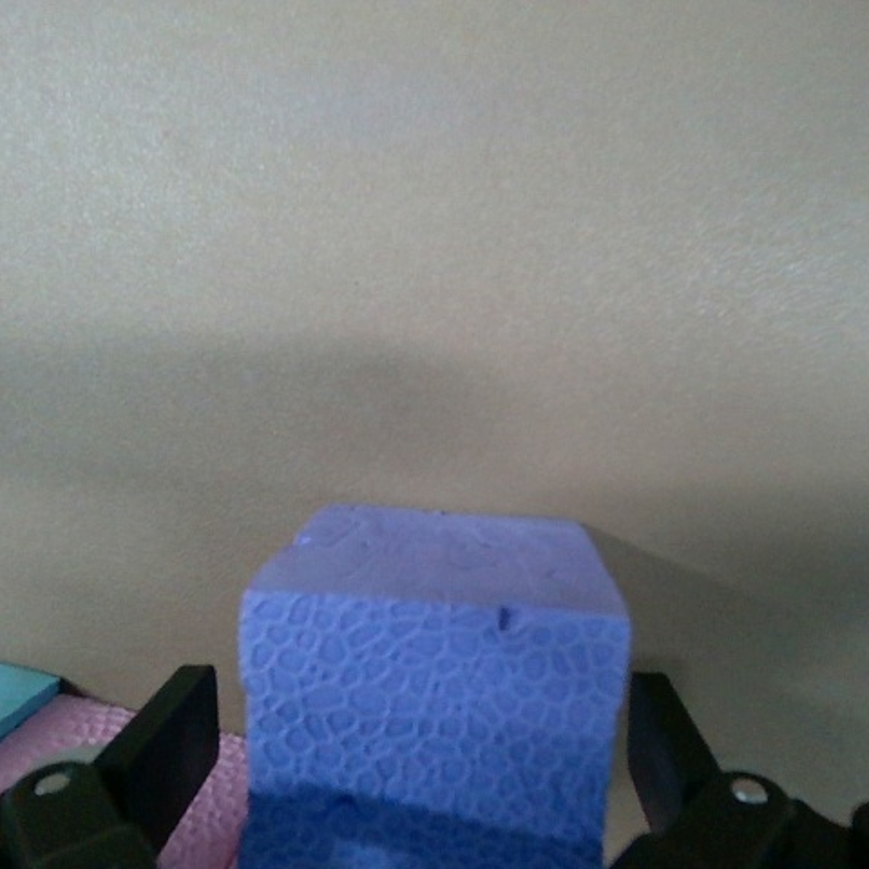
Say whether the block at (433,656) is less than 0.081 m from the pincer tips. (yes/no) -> Yes.
